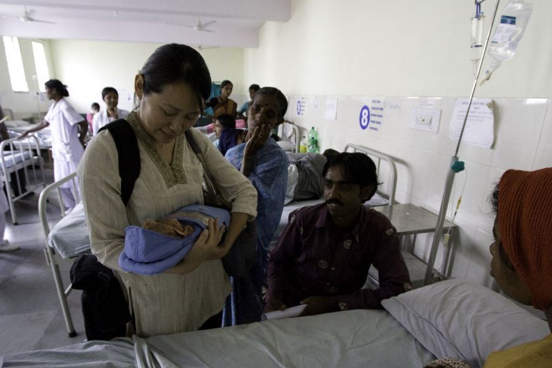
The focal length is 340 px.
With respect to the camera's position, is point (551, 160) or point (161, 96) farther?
point (551, 160)

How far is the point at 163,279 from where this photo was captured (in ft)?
3.90

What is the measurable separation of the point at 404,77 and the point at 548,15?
1.14 meters

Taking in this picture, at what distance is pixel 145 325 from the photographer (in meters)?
1.27

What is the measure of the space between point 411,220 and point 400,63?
4.38 feet

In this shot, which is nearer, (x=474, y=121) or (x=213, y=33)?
(x=474, y=121)

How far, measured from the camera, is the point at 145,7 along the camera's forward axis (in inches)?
213

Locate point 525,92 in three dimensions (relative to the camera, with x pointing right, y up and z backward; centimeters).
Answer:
(129, 47, -177)

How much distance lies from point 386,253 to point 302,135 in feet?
12.4

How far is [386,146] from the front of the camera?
3.02 m

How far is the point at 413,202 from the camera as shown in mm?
2694

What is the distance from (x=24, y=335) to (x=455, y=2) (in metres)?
3.67

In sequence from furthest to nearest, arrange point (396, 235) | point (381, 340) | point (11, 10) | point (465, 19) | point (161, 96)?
point (11, 10) > point (465, 19) > point (396, 235) > point (381, 340) > point (161, 96)

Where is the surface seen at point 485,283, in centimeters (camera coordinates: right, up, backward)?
(124, -59, -198)

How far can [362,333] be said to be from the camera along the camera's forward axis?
55.7 inches

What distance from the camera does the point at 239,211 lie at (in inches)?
52.3

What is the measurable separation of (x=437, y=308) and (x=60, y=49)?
12.9 meters

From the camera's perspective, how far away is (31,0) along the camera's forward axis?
4947 mm

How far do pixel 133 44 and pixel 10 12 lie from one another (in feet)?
11.5

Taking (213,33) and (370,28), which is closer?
(370,28)

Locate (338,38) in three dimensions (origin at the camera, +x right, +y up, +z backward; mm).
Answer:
(728, 1684, -4057)

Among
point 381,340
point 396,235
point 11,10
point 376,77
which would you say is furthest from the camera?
point 11,10

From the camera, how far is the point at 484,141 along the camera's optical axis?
6.50ft
